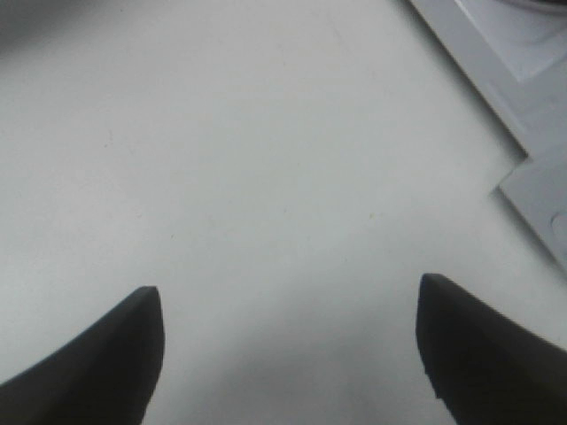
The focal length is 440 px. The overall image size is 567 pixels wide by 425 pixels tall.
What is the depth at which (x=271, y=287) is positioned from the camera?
0.814 feet

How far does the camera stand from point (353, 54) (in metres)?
0.294

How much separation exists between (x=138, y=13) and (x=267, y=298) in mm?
185

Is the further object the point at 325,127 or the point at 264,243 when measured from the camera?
the point at 325,127

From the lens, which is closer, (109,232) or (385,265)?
(109,232)

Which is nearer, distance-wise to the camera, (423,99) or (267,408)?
(267,408)

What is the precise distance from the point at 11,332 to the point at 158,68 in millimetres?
160

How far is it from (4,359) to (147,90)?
15.7 cm

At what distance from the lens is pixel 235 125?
26.5 cm

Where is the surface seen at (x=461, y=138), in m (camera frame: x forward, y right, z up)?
(0.298, 0.119, 0.039)

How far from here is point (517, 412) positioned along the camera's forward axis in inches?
2.94

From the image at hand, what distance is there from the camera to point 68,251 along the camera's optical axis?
23.1cm

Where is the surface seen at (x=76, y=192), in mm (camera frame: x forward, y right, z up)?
(238, -110, 2)

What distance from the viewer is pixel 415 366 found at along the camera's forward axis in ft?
0.839

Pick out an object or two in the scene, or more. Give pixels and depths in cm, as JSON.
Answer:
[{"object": "microwave", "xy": [496, 61], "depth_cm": 23.8}]

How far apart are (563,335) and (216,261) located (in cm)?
22.2

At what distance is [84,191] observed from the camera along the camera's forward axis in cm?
23.9

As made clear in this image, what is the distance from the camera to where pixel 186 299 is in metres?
0.237
